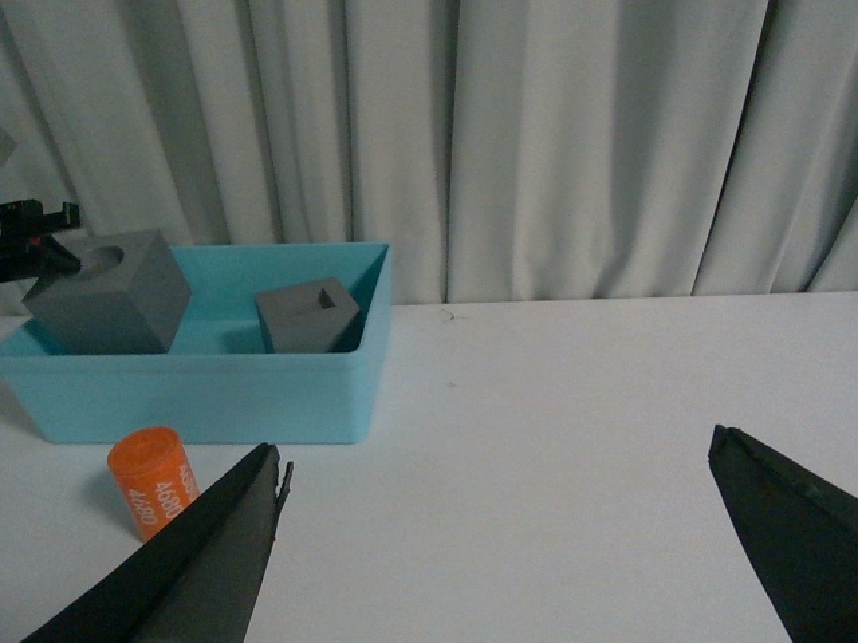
**Question:** Does a forward move of 0.086 meters leave the gripper's fingertips short of the orange cylinder?
**Answer:** Yep

**Question:** how far and which way, in camera directions (left/right, up/down, forward/back), is the orange cylinder at x=148, y=461 from the square-recess cube at x=304, y=318?
**Answer:** 0.071 meters left, 0.100 meters down, 0.154 meters back

